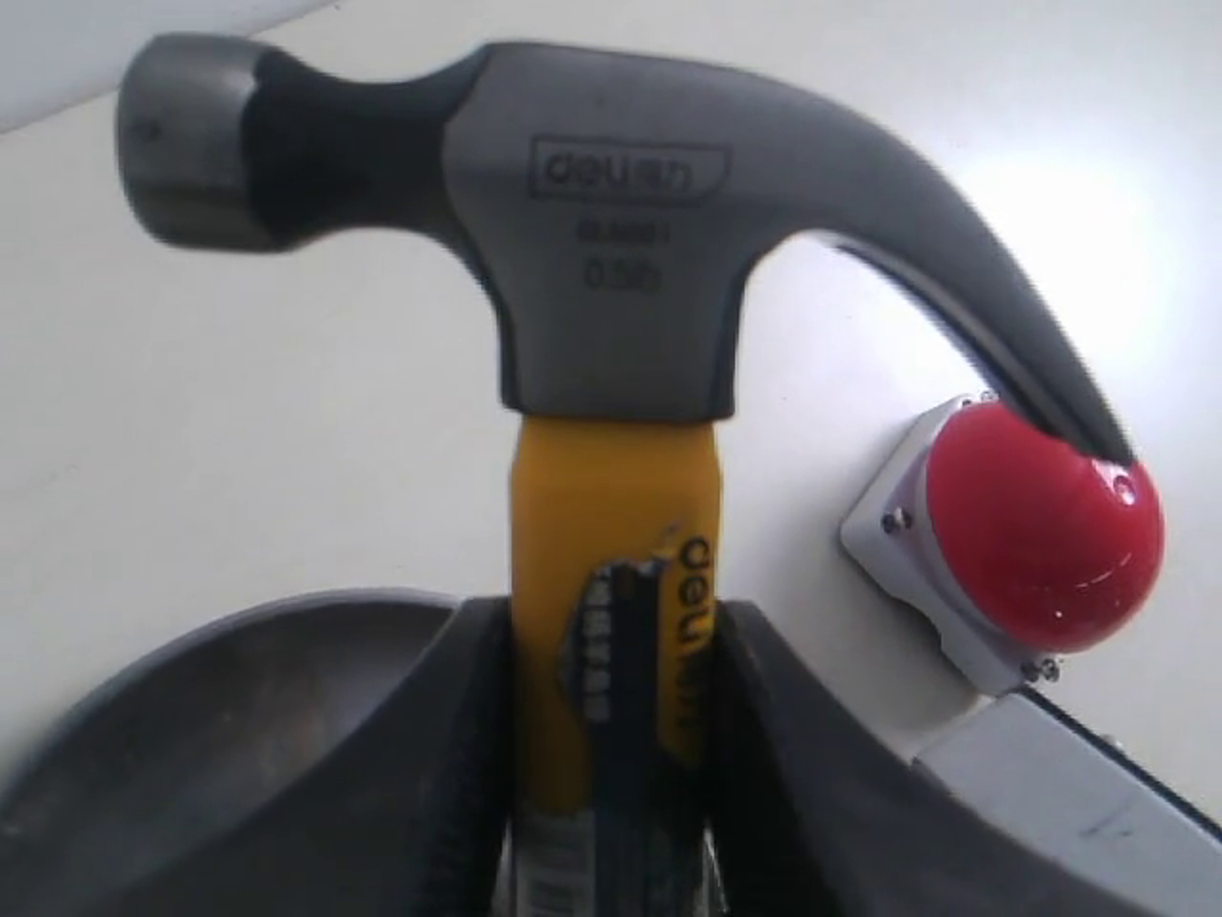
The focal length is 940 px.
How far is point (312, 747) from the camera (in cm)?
25.2
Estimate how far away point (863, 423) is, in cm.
37.8
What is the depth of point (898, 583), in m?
0.34
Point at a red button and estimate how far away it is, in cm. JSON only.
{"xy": [1051, 533], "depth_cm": 31.2}
